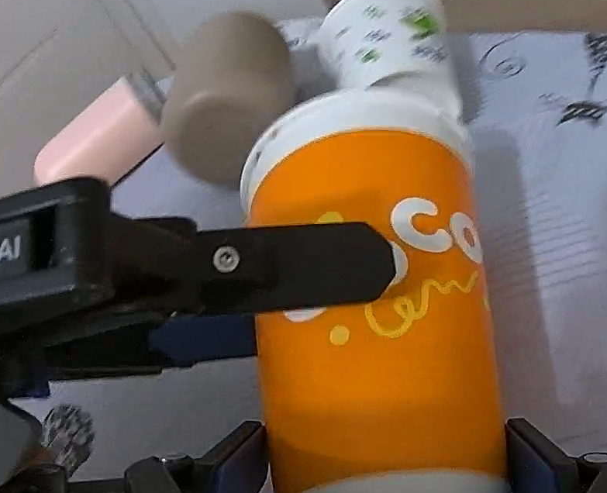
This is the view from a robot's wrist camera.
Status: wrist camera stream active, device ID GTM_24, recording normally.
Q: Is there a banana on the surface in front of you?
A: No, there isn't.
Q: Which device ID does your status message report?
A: GTM_24
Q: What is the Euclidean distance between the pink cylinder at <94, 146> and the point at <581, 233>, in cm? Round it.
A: ~33 centimeters
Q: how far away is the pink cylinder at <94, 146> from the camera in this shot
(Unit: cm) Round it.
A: ~40 centimeters
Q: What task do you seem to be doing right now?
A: Grasping a cup
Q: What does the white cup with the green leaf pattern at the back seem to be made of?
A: It seems to be made of paper.
